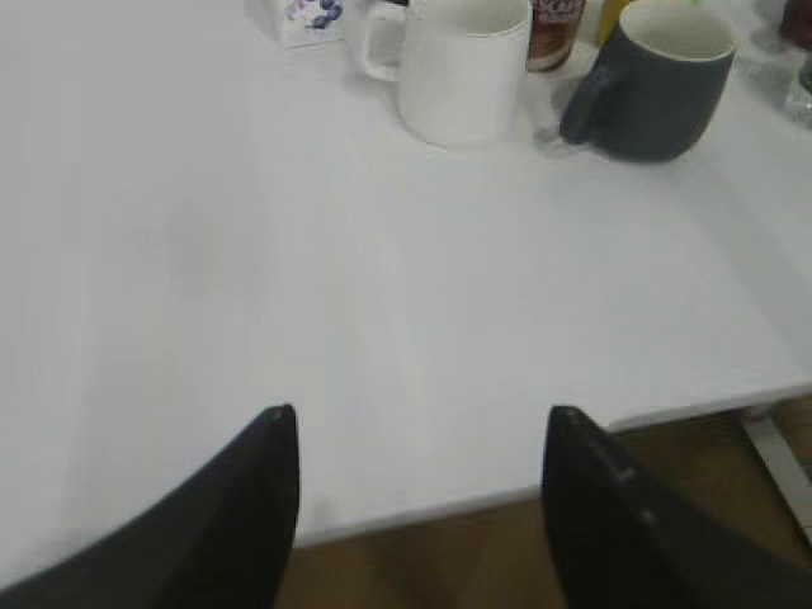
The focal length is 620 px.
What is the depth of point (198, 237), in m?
0.385
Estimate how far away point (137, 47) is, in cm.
51.0
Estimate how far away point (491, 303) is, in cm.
36.3
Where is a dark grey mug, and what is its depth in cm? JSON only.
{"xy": [643, 104], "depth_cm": 41.3}
